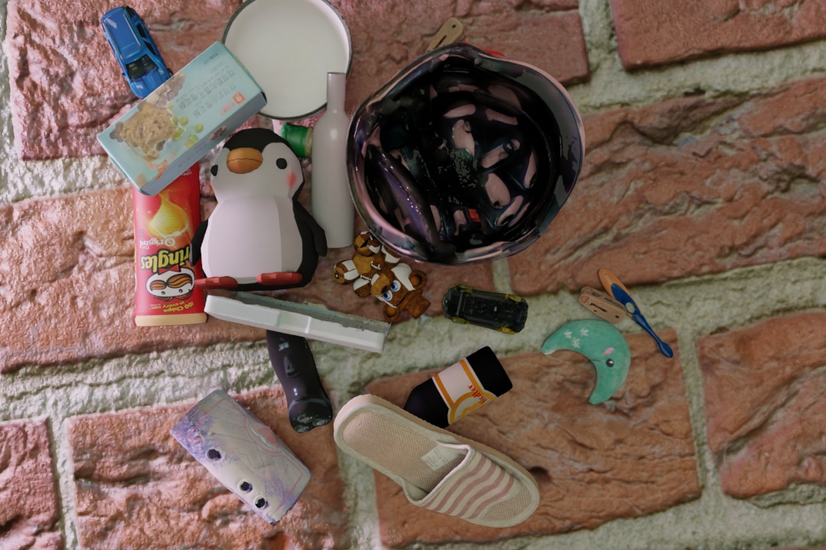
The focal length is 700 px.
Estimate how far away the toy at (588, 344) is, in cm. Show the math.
Edge pixels: (561, 325), (620, 387)
Physical size across the line of sight ≈ 10.3 cm
Apparent size = √((620 - 561)² + (387 - 325)²) = 86 px
Depth = focal length · physical size / apparent size = 700 · 10.3 / 86 = 83.8 cm
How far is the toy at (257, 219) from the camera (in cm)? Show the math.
Edge pixels: (257, 127), (257, 291)
Physical size across the line of sight ≈ 18.9 cm
Apparent size = 291 - 127 = 164 px
Depth = focal length · physical size / apparent size = 700 · 18.9 / 164 = 80.7 cm
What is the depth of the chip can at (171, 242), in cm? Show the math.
Edge pixels: (194, 164), (201, 323)
Physical size across the line of sight ≈ 18.9 cm
Apparent size = √((201 - 194)² + (323 - 164)²) = 159 px
Depth = focal length · physical size / apparent size = 700 · 18.9 / 159 = 83.2 cm
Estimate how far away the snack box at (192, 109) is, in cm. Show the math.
Edge pixels: (120, 171), (247, 70)
Physical size across the line of sight ≈ 17.8 cm
Apparent size = √((247 - 120)² + (171 - 70)²) = 162 px
Depth = focal length · physical size / apparent size = 700 · 17.8 / 162 = 76.9 cm
